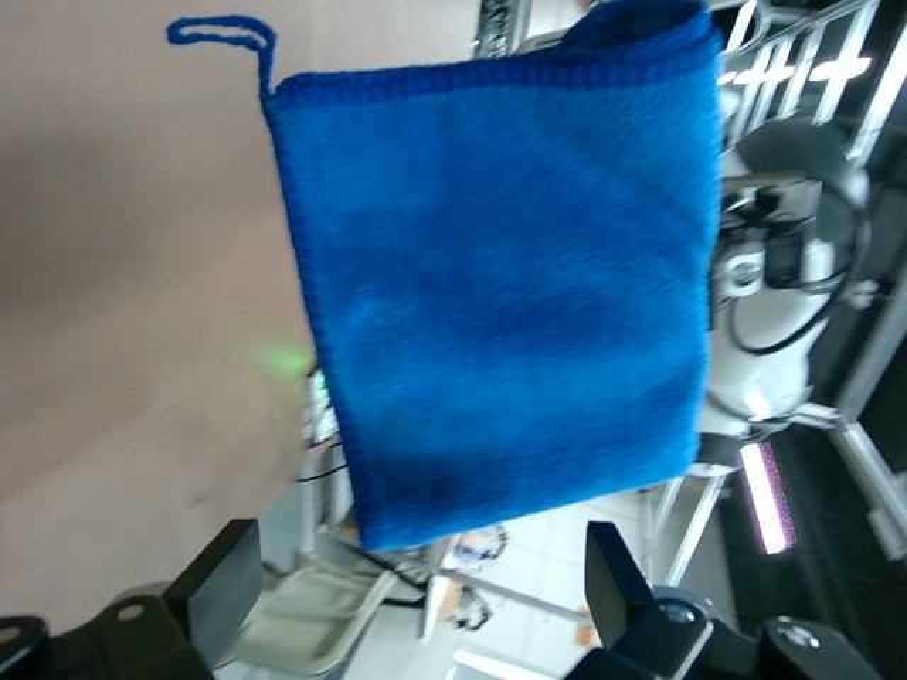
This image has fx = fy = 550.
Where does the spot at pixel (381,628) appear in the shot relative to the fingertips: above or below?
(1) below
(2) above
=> (1) below
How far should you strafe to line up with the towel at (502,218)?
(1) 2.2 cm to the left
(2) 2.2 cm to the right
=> (2) 2.2 cm to the right
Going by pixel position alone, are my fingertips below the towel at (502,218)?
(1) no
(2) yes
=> (2) yes
